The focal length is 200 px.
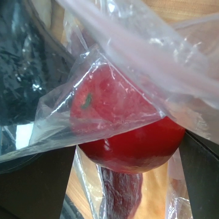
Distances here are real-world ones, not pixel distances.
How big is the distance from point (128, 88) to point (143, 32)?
10.9 centimetres

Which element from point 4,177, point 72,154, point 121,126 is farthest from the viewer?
point 72,154

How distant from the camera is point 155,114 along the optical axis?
0.106 meters

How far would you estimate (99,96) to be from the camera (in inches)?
4.46

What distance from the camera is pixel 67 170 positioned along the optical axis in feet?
0.433

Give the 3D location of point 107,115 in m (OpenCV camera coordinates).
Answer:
(-0.001, 0.003, 0.109)

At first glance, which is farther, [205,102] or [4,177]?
[205,102]

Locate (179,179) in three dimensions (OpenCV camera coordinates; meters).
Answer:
(0.065, 0.064, 0.174)

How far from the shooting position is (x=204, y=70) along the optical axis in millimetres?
158

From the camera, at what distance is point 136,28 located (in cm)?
19.7

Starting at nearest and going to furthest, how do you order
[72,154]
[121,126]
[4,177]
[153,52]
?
[4,177]
[121,126]
[72,154]
[153,52]

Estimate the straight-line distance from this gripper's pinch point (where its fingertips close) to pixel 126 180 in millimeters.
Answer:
50

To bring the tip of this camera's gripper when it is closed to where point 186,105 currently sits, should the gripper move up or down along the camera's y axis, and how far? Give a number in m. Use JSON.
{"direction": "up", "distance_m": 0.020}

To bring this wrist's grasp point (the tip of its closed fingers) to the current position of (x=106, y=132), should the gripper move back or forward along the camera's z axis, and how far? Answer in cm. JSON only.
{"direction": "back", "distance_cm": 4.2}

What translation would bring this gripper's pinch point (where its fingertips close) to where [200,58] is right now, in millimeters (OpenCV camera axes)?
(65, -60, 12)

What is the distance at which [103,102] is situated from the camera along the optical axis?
111 millimetres

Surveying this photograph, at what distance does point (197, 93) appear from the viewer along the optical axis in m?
0.157

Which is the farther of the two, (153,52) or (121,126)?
(153,52)

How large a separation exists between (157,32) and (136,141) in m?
0.127

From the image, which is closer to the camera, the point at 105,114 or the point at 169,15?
the point at 105,114

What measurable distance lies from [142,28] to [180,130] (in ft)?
0.408

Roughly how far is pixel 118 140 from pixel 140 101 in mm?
24

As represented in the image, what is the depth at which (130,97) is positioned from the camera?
0.109 meters

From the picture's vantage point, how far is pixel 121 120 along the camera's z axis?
106 mm

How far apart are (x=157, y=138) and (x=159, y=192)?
10.8 cm

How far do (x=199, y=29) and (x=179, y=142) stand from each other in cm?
10.5

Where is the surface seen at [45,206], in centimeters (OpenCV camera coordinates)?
(-3.1, 4.8, 9.9)
